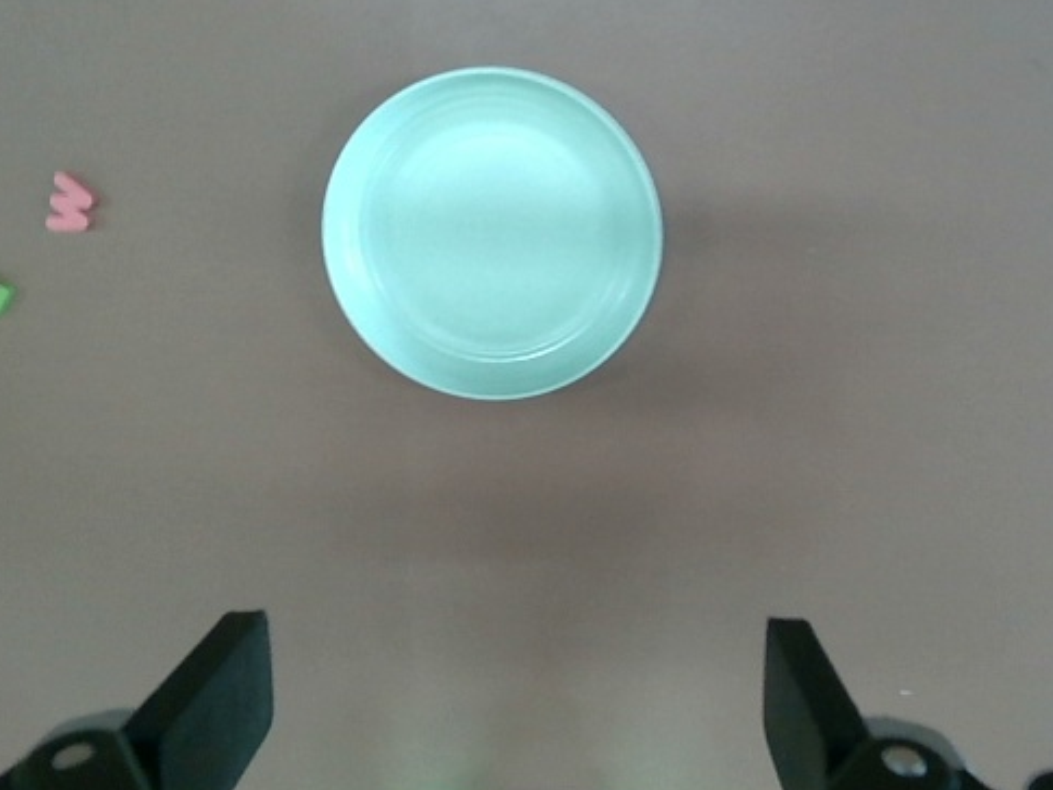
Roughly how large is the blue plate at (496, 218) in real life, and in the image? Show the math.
Physical span ≈ 19.7 cm
Opposite edges: (324, 233), (661, 233)
Span in pixels = 661 - 324 = 337 px
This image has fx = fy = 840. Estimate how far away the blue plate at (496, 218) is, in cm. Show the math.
Depth = focal length · physical span / span in pixels = 840 · 19.7 / 337 = 49.1 cm
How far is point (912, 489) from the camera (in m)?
0.571
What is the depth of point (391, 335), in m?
0.518
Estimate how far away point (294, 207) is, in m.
0.513
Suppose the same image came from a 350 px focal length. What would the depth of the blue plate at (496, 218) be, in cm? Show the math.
Depth = focal length · physical span / span in pixels = 350 · 19.7 / 337 = 20.5 cm
